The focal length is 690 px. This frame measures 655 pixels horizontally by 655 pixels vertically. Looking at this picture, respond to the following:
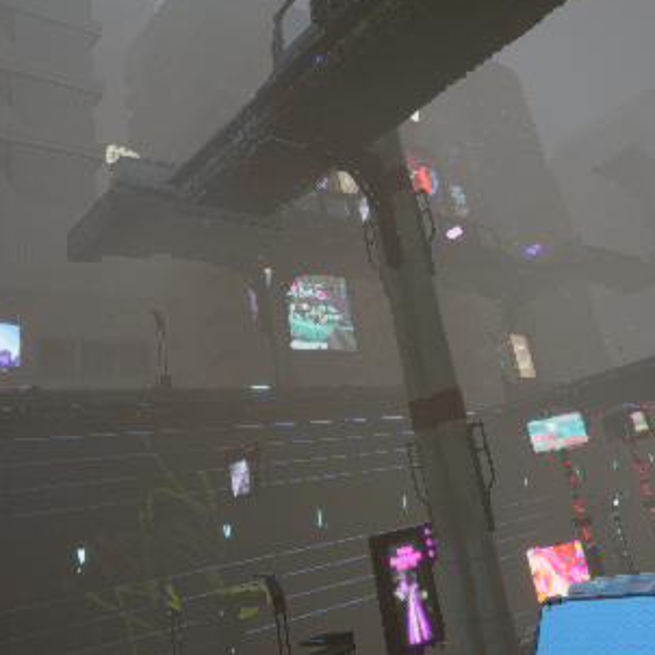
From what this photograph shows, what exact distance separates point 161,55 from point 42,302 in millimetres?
31021

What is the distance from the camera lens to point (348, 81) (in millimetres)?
22688

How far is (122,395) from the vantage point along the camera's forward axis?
1308 inches

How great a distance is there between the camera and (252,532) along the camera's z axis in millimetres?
34583

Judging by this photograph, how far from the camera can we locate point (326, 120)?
24844 millimetres

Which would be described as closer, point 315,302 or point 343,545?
point 343,545

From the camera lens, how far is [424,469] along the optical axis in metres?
25.6

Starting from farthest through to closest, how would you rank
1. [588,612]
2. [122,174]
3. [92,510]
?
[122,174], [92,510], [588,612]

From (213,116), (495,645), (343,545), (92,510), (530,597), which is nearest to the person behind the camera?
(495,645)

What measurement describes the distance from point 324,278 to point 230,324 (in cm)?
1013

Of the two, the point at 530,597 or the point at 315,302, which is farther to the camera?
the point at 315,302

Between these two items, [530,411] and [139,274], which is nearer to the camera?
[530,411]

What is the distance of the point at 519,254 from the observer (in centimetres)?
7619

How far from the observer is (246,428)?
35723 millimetres

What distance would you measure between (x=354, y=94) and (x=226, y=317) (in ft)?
96.0

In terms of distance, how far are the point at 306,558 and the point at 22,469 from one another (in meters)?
14.1

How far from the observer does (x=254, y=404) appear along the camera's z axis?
3733 cm

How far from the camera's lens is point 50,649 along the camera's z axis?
27.9m

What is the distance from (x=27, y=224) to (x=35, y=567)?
26853 mm

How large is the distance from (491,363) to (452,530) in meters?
51.2

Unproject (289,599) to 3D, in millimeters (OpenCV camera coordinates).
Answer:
(-1627, 12254, 34528)

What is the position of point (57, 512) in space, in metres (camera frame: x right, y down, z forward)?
(-10.51, 6.98, 29.25)

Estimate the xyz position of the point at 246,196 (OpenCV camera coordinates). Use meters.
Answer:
(-3.46, -5.84, 29.74)
